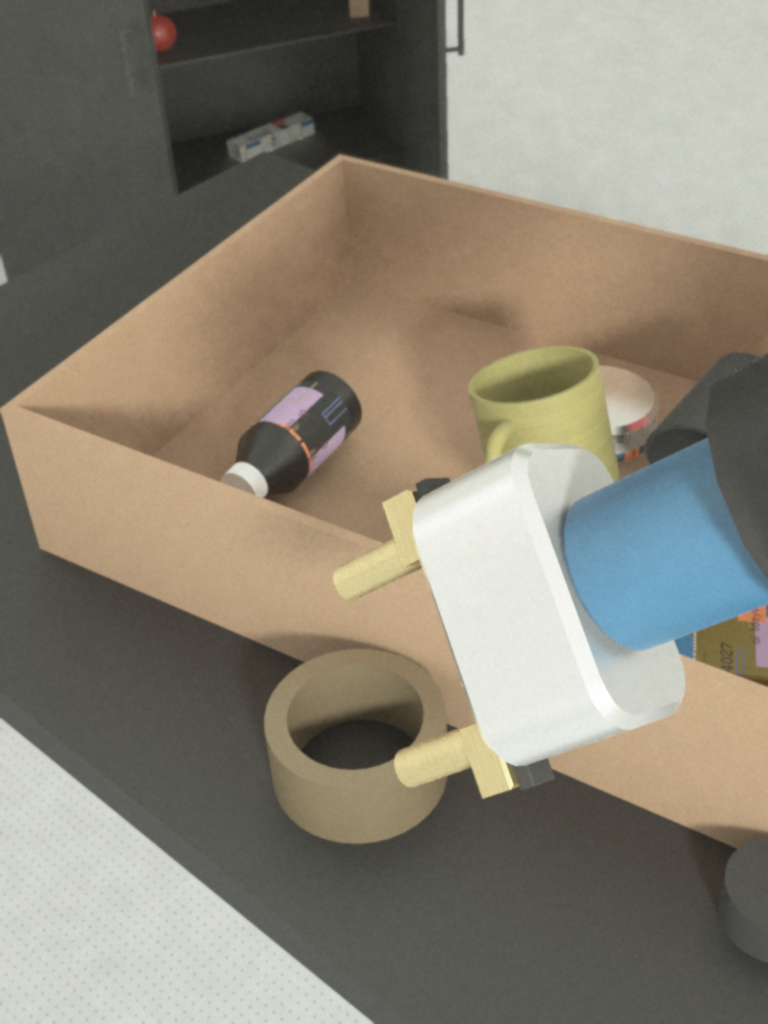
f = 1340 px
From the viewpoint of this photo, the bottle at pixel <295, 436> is 93 cm away.
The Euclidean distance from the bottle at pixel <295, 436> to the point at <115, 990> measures 100 cm.
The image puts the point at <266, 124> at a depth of 288 cm.
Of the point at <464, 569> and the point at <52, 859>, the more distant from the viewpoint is the point at <52, 859>.
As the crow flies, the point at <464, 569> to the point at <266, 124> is 262 cm.
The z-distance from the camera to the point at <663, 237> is 98 cm.
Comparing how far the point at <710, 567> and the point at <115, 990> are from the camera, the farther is the point at <115, 990>.
